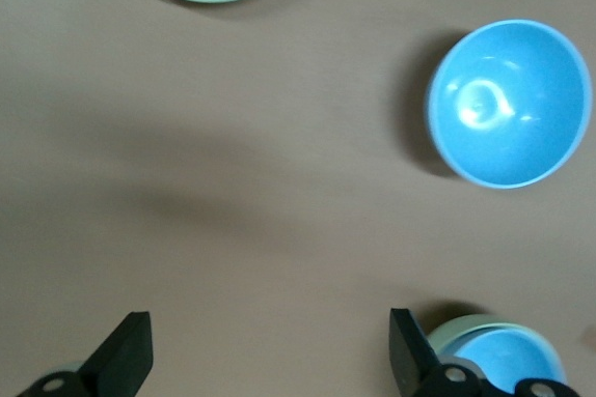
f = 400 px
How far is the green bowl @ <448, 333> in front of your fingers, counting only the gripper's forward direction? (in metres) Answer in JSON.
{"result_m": 0.197}
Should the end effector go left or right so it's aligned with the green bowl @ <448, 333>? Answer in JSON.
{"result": "right"}
